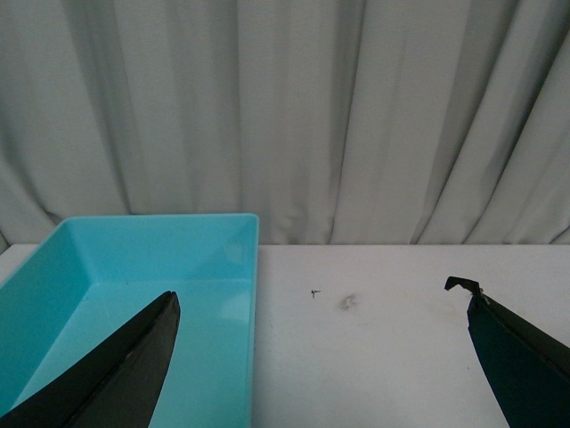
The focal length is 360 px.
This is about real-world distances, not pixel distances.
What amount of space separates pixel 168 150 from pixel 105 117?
0.273ft

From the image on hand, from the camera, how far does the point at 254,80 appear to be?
1.334 feet

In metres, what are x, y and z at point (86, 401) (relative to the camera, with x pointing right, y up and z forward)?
(-0.035, -0.032, 0.062)

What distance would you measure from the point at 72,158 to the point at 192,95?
0.599 ft

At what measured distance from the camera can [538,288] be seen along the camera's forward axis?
500mm

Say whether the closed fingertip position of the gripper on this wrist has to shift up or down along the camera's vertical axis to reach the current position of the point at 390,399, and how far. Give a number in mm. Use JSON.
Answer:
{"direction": "down", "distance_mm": 159}

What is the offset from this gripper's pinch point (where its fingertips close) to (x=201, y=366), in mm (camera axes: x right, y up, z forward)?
(-97, -135, 275)

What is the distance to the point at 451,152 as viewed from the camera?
485mm

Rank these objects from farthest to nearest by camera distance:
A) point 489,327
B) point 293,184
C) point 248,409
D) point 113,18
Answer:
point 293,184, point 113,18, point 248,409, point 489,327

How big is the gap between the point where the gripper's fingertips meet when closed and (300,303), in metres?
0.373

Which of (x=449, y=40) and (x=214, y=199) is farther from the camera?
(x=214, y=199)

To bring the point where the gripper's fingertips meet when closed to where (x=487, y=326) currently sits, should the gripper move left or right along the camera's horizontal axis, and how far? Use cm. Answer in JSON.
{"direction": "right", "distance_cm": 4.3}

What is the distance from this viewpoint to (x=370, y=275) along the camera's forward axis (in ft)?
1.688

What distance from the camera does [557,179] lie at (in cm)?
50.2

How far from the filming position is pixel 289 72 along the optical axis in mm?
404

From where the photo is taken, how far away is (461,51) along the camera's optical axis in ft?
1.333

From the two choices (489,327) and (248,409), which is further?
(248,409)

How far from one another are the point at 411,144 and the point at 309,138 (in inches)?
5.23

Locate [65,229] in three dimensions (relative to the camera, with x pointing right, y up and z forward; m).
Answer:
(-0.269, -0.013, 0.433)

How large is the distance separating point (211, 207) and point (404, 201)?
0.282 meters

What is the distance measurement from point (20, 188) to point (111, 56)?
0.782 ft

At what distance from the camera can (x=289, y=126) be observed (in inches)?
17.39

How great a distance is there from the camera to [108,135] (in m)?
0.446

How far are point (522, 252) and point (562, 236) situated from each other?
0.082 meters

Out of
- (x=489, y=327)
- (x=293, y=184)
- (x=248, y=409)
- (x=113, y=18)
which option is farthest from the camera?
(x=293, y=184)

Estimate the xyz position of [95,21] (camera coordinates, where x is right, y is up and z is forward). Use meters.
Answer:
(-0.206, 0.215, 0.384)

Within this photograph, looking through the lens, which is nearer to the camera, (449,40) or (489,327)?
(489,327)
